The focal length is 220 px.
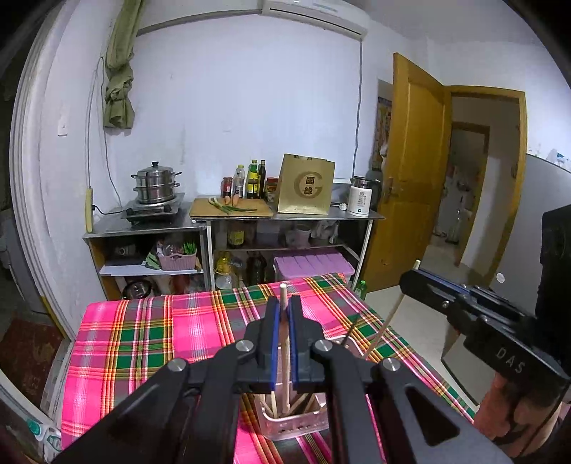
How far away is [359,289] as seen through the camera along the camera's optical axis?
5.051 ft

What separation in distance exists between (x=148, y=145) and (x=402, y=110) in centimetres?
174.3

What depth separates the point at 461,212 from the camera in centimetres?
302.2

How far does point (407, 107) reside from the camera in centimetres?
113.8

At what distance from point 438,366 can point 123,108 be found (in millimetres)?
2692

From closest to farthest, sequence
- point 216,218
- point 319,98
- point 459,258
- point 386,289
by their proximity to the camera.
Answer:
point 216,218
point 319,98
point 386,289
point 459,258

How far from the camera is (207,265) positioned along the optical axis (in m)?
1.172

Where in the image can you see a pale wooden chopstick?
(283, 296)

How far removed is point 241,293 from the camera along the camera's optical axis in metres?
0.589

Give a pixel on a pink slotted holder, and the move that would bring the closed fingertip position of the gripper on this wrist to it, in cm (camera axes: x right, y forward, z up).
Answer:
(293, 423), offset (1.5, 9.1, -20.2)

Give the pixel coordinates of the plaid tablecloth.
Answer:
[143, 339]

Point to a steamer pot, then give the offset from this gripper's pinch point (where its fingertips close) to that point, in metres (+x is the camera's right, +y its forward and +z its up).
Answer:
(155, 186), offset (-0.688, 0.893, 0.356)

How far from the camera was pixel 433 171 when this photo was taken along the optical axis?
57.87 inches

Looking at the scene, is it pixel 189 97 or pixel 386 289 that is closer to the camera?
pixel 189 97

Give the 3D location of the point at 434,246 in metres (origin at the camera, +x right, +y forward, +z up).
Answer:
(2.450, 2.932, -0.025)

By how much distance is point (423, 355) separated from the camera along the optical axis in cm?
115.2

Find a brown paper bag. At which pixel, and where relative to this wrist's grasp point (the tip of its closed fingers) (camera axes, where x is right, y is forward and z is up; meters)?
[306,186], offset (0.129, 1.009, 0.350)

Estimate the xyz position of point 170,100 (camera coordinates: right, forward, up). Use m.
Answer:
(-0.740, 1.077, 0.953)

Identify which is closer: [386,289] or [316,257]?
[316,257]

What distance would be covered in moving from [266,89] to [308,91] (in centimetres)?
30.7

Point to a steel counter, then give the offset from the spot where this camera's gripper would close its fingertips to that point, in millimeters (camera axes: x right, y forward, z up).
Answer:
(228, 218), offset (-265, 936, 169)

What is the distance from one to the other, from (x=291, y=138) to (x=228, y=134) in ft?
1.468

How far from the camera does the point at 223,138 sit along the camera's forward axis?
130.6 cm
